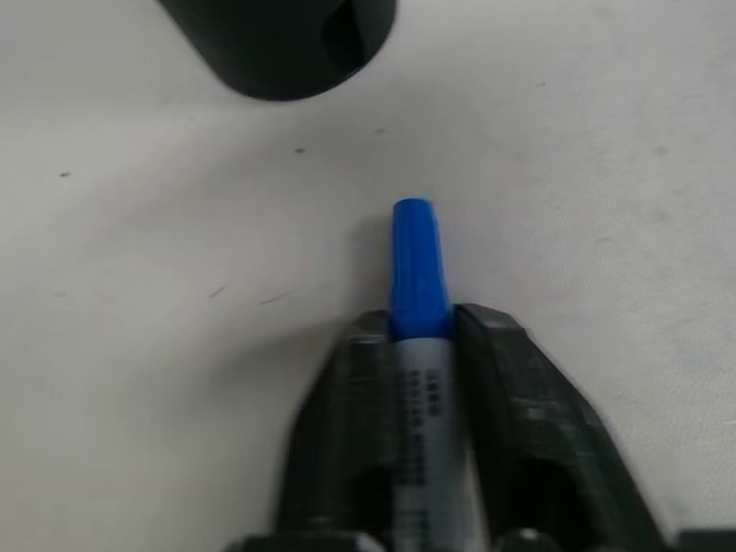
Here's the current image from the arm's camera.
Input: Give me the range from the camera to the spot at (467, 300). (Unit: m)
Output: 0.114
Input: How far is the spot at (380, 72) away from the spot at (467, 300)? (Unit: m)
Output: 0.071
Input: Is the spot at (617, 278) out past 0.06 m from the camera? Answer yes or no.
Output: Yes
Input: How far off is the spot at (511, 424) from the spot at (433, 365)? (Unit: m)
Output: 0.026
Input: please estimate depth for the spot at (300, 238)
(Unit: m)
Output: 0.123
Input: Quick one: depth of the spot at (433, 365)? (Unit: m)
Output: 0.090
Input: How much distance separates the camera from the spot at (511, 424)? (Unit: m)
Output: 0.065
